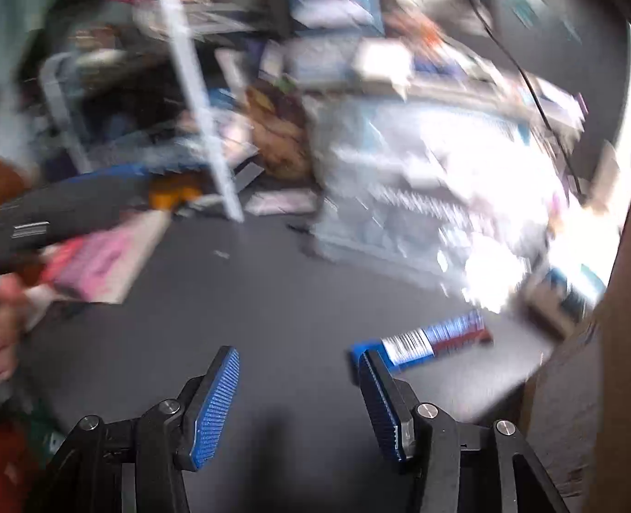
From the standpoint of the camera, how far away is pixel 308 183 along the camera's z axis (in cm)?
39.1

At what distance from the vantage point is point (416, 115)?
0.809 feet

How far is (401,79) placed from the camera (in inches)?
8.81

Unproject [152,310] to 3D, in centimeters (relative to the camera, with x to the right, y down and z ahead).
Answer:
(-16.8, 5.4, 25.4)

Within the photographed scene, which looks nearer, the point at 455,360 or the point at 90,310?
the point at 455,360

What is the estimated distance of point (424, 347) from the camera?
181mm

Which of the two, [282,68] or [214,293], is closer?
[214,293]

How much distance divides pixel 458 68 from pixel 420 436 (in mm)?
323

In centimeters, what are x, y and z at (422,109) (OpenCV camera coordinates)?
(11.0, -15.1, 24.5)

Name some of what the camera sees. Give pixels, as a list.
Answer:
- shelf clutter [213, 108]

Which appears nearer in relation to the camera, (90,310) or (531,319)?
(531,319)

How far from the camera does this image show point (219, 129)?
0.31 metres

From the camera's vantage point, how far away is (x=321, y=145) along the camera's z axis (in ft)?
1.12

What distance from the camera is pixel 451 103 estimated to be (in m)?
0.23

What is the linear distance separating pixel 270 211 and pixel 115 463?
326 mm

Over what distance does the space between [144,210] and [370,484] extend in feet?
1.53

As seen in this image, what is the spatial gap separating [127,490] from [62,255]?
1.142 feet

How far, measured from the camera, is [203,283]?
0.28 meters
